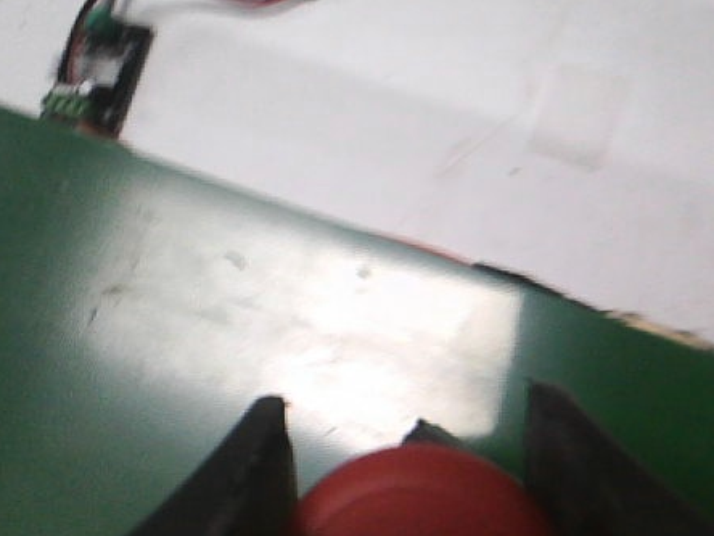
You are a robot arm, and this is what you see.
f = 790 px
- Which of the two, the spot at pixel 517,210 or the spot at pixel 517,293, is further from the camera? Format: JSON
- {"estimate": "spot at pixel 517,210"}
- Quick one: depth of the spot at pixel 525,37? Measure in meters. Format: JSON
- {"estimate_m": 0.319}
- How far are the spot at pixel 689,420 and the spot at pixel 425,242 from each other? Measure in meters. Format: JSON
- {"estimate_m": 0.123}
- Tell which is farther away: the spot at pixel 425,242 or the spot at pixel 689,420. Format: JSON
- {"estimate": "spot at pixel 425,242"}
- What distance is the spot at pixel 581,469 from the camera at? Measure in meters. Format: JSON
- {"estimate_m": 0.088}
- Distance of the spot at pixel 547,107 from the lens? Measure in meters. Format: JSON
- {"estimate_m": 0.310}
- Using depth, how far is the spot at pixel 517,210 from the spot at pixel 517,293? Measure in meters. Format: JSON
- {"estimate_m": 0.083}
